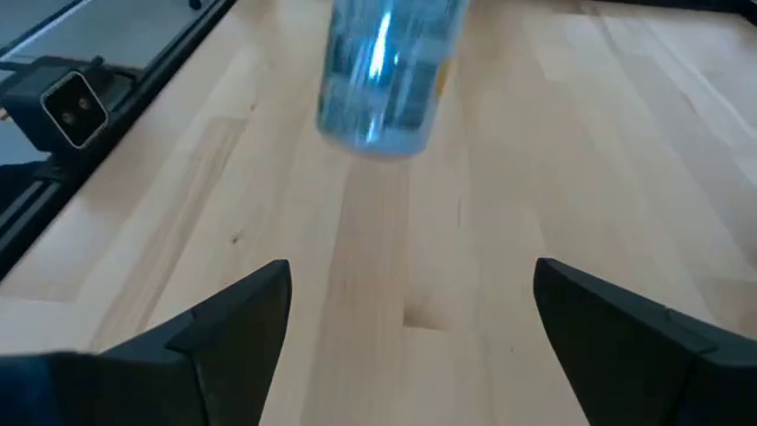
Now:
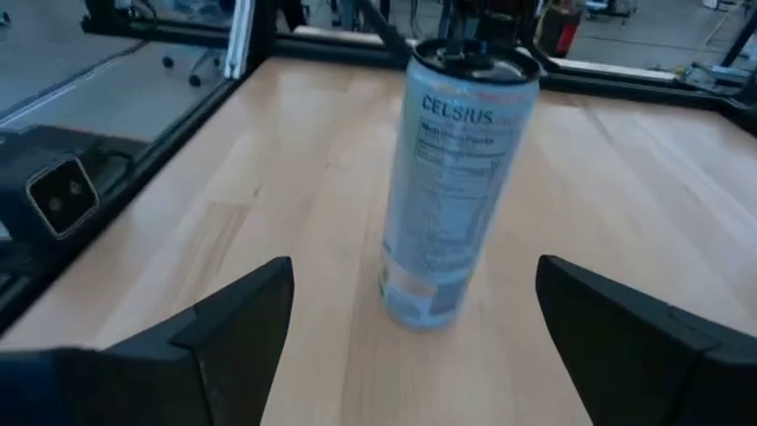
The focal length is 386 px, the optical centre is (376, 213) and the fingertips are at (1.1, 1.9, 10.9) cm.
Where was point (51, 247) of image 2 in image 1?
[75, 157]
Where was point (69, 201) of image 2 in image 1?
[80, 116]
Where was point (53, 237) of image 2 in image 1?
[73, 147]
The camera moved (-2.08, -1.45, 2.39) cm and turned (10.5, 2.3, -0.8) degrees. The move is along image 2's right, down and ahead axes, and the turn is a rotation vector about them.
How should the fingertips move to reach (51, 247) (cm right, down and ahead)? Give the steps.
In image 1: (75, 157)
Lens distortion: small
Corrected for the turn = (75, 157) rotated by (-10.5, -2.3, 0.8) degrees = (53, 223)
Shift in y = 223 − 247 = -24 px
Pixels from centre = 223 − 213 = 10 px
Depth = (focal length × move down − pixels from centre × move ahead) ÷ shift = (386 × (-1.45) − 10 × 2.39) ÷ (-24) = (-559.7 − 23.9) ÷ (-24) = -583.6 ÷ (-24) = 24.3 cm
Right of the camera ≈ -20.8 cm
Down from the camera ≈ 2.2 cm
From the fingertips = (right, down, depth) − fingertips = (-20.8, 2.2, 24.3) − (1.1, 1.9, 10.9) = (-21.9, 0.3, 13.4) cm
Between the fingers? no
